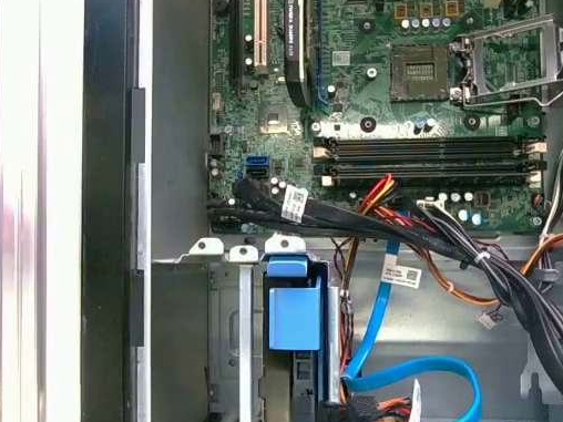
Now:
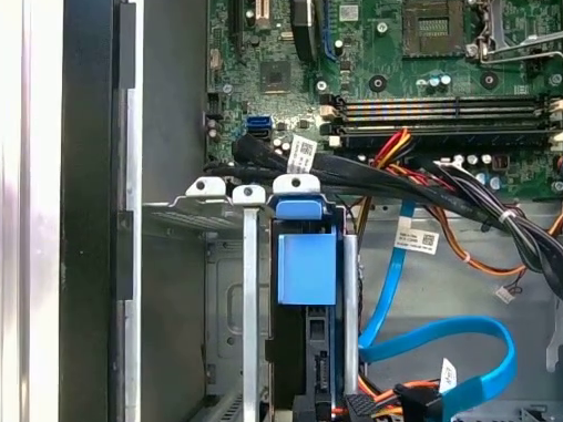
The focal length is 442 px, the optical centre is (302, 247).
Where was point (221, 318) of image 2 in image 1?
[223, 341]
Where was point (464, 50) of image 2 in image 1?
[449, 93]
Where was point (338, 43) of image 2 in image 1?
[331, 88]
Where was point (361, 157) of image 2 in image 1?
[352, 195]
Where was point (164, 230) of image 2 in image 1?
[171, 269]
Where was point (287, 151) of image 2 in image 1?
[283, 190]
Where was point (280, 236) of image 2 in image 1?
[271, 289]
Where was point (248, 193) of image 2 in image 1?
[244, 252]
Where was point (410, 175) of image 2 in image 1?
[396, 217]
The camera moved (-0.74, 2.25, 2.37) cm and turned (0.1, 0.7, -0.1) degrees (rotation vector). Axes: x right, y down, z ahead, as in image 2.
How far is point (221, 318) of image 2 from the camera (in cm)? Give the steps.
Same point in image 1: (223, 341)
Lens distortion: small
Corrected for the turn = (223, 341) rotated by (-0.1, -0.7, 0.1) degrees = (217, 342)
Shift in y = 342 - 318 = 24 px
Pixels from centre = 342 - 247 = 95 px
Depth = (focal length · move down - pixels from centre · move ahead) / shift = (442 · 2.25 - 95 · 2.37) / 24 = (994.5 - 225.15) / 24 = 769.35 / 24 = 32.1 cm
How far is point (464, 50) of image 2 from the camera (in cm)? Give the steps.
Same point in image 1: (449, 93)
Lens distortion: small
Corrected for the turn = (449, 93) rotated by (-0.1, -0.7, 0.1) degrees = (443, 95)
Shift in y = 95 - 50 = 45 px
Pixels from centre = 95 - 247 = -152 px
Depth = (focal length · move down - pixels from centre · move ahead) / shift = (442 · 2.25 - (-152) · 2.37) / 45 = (994.5 - (-360.24)) / 45 = 1354.74 / 45 = 30.1 cm
